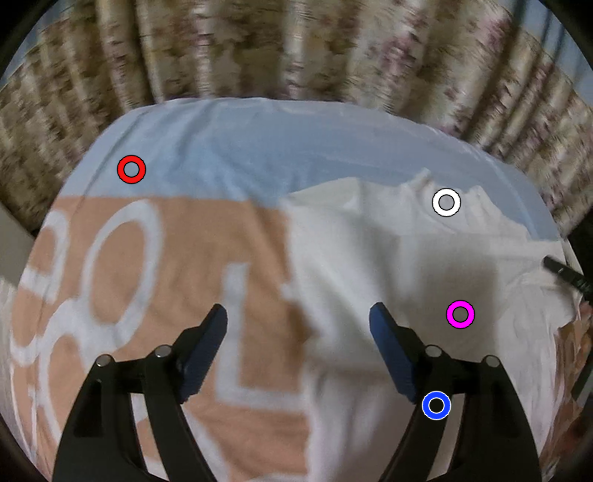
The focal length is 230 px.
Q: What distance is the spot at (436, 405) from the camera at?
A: 4.4 cm
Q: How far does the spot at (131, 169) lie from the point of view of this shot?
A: 22.2 cm
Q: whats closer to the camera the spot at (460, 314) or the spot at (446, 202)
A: The spot at (460, 314)
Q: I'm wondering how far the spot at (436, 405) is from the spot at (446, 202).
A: 25.8 cm
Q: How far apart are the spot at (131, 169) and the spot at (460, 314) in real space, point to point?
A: 40.1 cm
